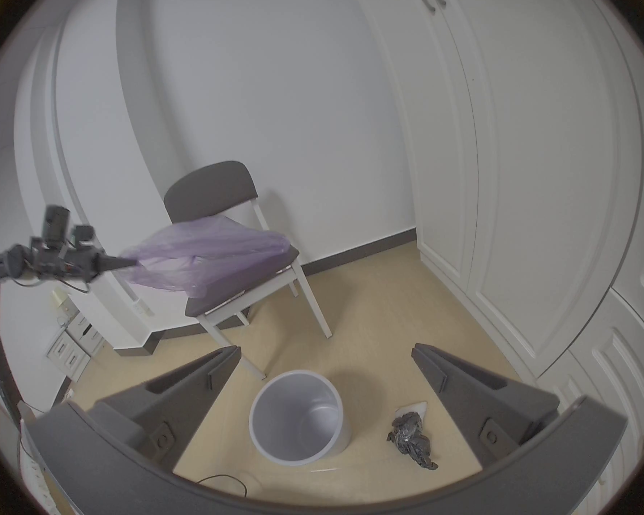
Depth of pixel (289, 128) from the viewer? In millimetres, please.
790 millimetres
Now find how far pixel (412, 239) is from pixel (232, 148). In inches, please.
46.6 inches
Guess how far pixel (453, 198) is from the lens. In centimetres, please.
53.1 centimetres
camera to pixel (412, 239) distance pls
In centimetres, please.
115.7 centimetres
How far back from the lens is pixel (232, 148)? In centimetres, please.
80.1 centimetres
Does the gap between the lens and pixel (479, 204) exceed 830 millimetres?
no
